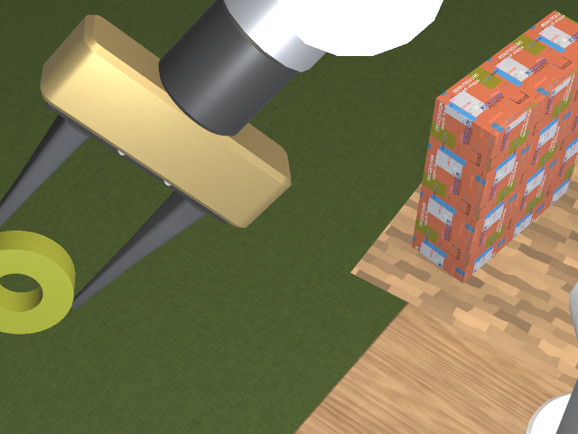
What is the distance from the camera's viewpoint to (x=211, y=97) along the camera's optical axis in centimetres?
61.5

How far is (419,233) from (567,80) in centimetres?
20.5

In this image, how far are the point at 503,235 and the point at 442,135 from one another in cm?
15.8

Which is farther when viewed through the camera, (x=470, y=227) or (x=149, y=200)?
(x=149, y=200)

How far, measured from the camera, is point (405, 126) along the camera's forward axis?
7.104 feet

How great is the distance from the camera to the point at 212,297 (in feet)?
6.18

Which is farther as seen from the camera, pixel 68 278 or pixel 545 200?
pixel 545 200

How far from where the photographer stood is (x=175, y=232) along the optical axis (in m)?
0.69

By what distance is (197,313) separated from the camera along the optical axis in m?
1.86

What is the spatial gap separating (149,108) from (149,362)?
1.21m

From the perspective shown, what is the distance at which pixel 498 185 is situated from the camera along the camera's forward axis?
3.254 ft

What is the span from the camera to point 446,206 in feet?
3.35

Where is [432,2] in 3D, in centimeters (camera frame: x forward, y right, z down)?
(57.5, 7.3, -11.0)

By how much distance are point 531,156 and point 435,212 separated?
0.329 ft

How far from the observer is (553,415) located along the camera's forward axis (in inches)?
36.87

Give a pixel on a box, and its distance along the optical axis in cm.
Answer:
(500, 148), 94.7 cm

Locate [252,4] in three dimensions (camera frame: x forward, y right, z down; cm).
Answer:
(59.2, -1.9, -11.2)

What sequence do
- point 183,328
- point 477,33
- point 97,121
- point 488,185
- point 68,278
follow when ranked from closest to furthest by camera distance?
point 97,121 → point 68,278 → point 488,185 → point 183,328 → point 477,33
